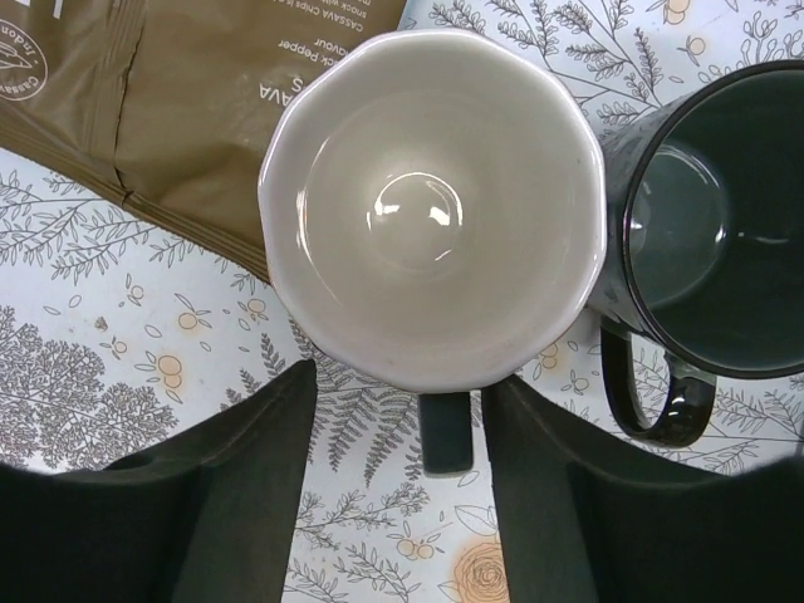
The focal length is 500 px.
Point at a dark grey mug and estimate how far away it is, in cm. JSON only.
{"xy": [701, 277], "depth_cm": 22.0}
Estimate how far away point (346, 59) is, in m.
0.109
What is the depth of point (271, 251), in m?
0.115
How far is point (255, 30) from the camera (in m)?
0.180
